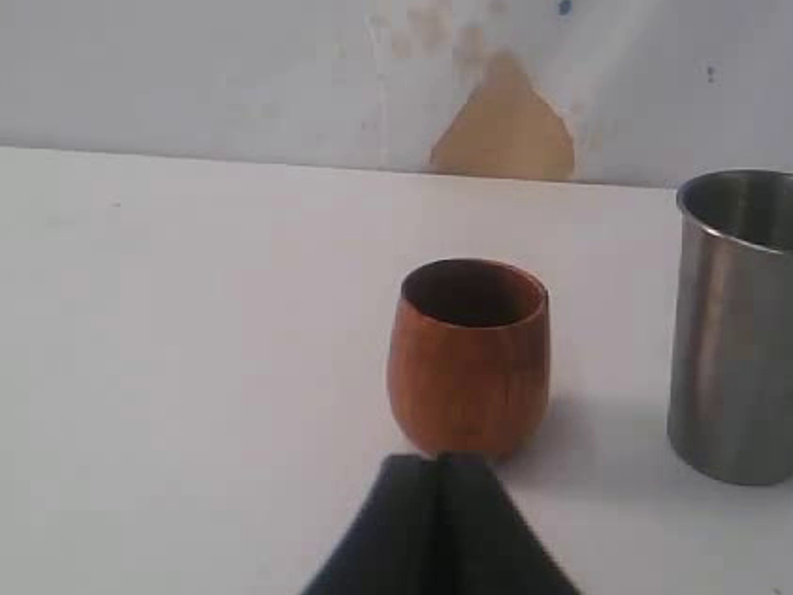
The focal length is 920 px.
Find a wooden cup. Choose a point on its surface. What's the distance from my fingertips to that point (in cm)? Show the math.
Where the fingertips would meet: pixel (431, 505), depth ≈ 12.0 cm
Wooden cup: pixel (469, 356), depth ≈ 37.5 cm
Forward = object depth - fingertip depth = 37.5 - 12.0 = 25.5 cm
Right of the fingertips ≈ 1.9 cm
Down from the fingertips ≈ 0.8 cm
Distance = sqrt(forward^2 + right^2 + down^2) = sqrt(25.5^2 + 1.9^2 + 0.8^2) = 25.6 cm
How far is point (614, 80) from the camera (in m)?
0.677
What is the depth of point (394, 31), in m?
0.670
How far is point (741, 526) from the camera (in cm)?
38.1
